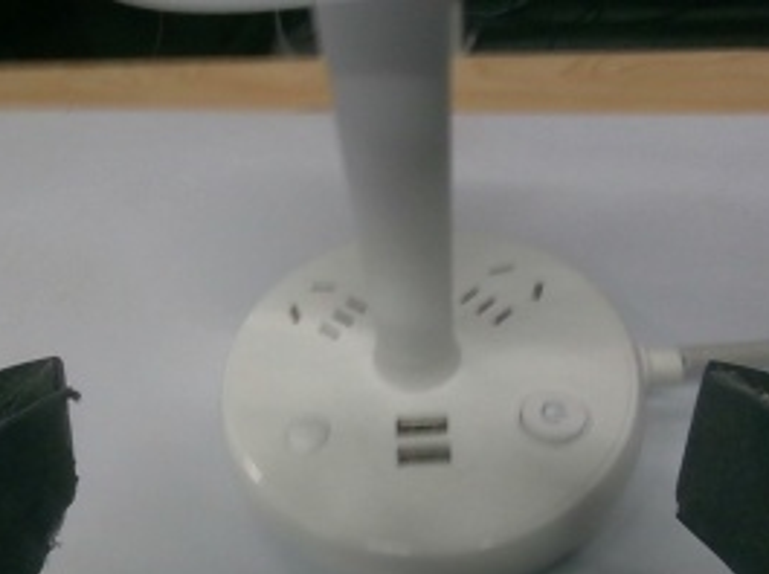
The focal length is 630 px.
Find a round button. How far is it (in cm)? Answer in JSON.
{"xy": [552, 413], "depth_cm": 16.0}
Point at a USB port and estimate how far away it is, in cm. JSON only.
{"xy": [416, 427], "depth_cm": 16.6}
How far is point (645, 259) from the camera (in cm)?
22.9
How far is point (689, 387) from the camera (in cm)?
19.2
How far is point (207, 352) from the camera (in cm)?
23.9
